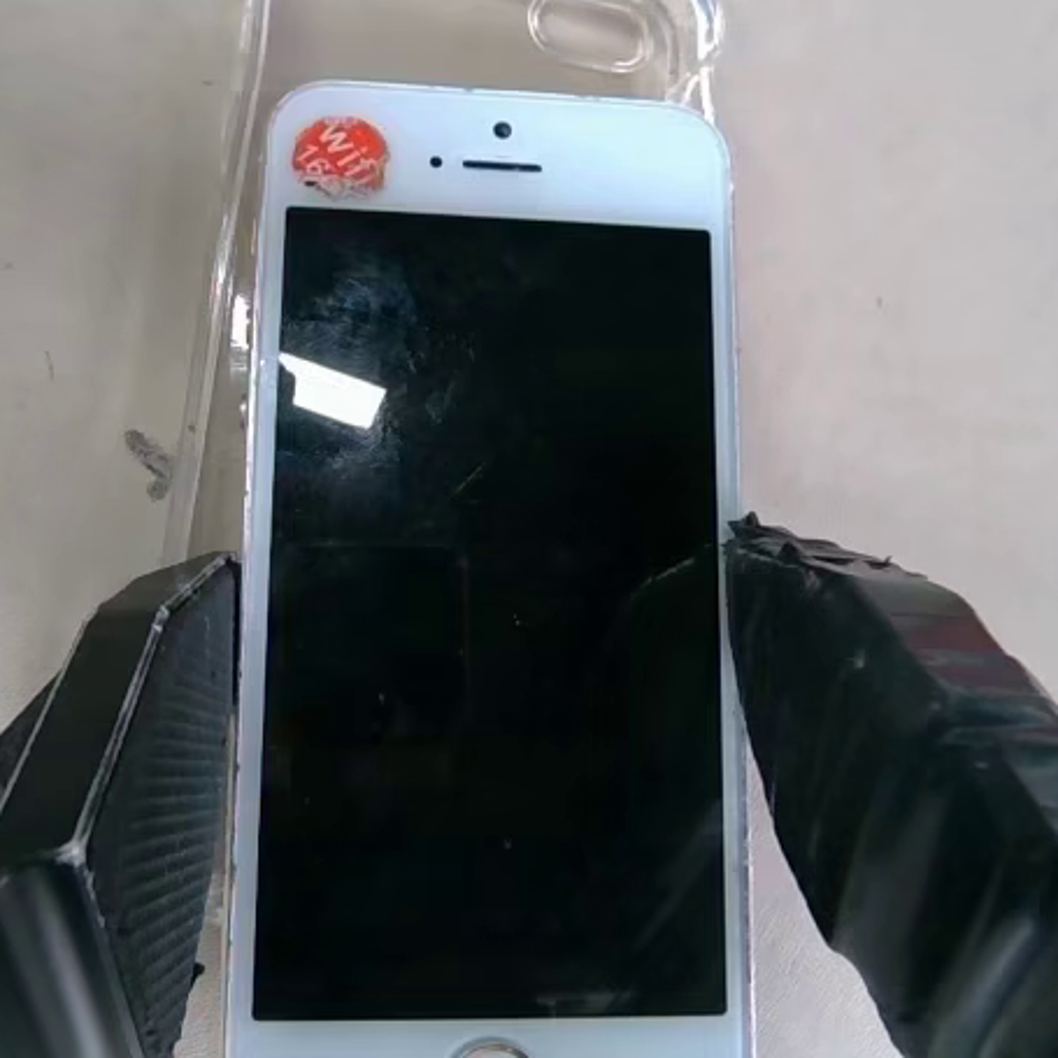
For this image, determine the depth of the white smartphone at <491, 854>. (Unit: inches)
Answer:
4
Wider than 0.9 inches? I mean the small red sticker at <342, 152>.
Answer:
no
